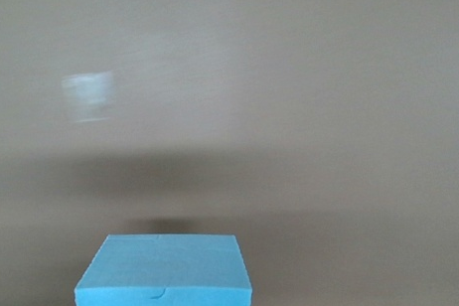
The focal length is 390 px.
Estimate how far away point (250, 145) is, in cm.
25.6
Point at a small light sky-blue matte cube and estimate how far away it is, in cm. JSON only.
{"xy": [182, 284], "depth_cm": 13.5}
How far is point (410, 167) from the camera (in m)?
0.268
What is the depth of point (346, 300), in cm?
28.3
